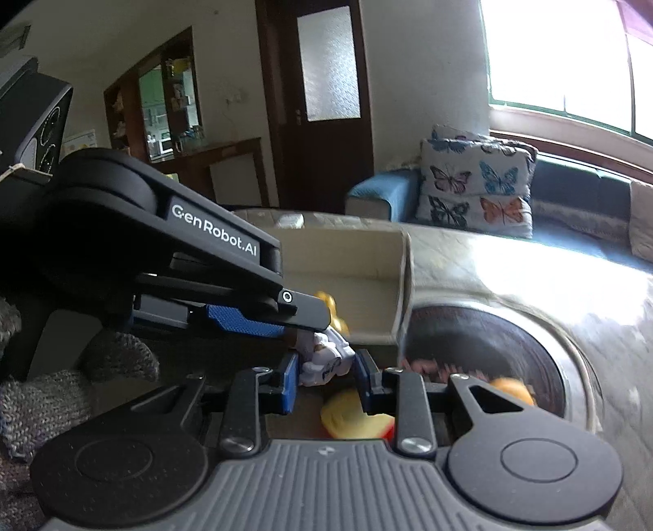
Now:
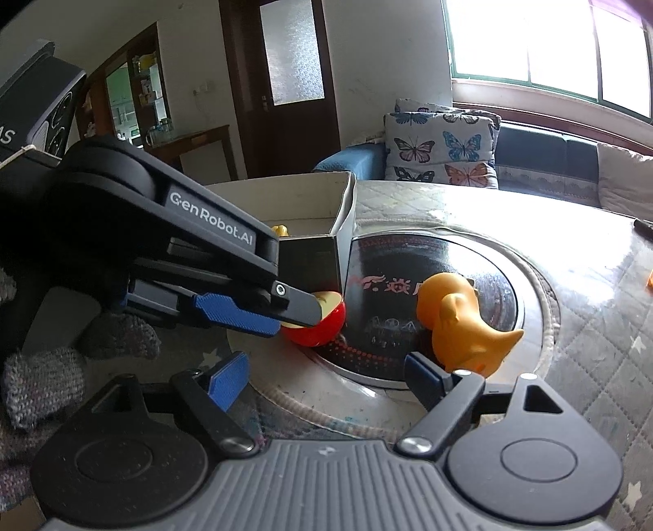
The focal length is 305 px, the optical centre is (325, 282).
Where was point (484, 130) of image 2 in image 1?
[521, 162]
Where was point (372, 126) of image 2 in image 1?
[407, 149]
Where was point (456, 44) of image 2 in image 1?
[492, 69]
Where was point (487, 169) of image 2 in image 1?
[522, 204]
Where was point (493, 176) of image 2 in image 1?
[527, 212]
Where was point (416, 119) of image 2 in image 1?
[454, 147]
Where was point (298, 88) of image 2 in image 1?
[333, 104]
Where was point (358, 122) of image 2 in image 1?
[393, 145]
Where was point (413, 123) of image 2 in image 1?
[450, 151]
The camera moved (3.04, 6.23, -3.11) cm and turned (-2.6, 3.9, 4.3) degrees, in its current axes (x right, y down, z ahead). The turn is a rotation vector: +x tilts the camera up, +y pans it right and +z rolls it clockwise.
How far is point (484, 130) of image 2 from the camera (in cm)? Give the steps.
In image 1: (521, 162)
Lens distortion: too large to triangulate
Depth by eye: about 126.7 cm
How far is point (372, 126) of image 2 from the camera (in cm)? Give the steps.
In image 1: (407, 149)
Lens distortion: too large to triangulate
Depth by eye: about 179.7 cm
